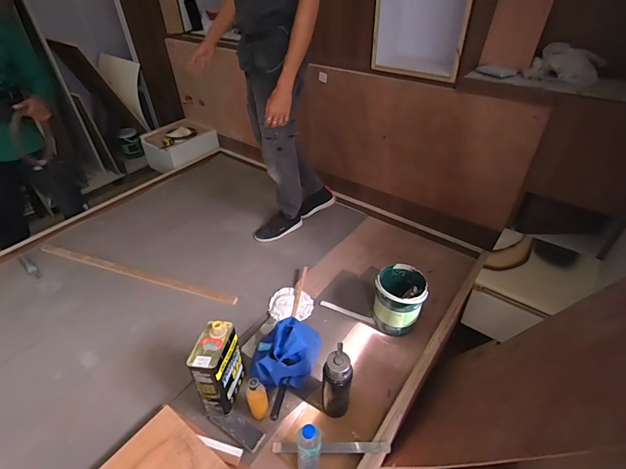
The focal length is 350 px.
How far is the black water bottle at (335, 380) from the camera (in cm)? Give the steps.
Endpoints: (341, 342), (330, 417)
Physical span ≈ 22.1 cm
Span in pixels = √((341 − 330)² + (417 − 342)²) = 76 px
Distance from the camera = focal length × physical span ÷ span in pixels = 350 × 22.1 ÷ 76 = 101.8 cm
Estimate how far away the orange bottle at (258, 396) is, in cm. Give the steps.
Endpoints: (252, 377), (262, 419)
Physical span ≈ 12.6 cm
Span in pixels = √((262 − 252)² + (419 − 377)²) = 43 px
Distance from the camera = focal length × physical span ÷ span in pixels = 350 × 12.6 ÷ 43 = 102.6 cm
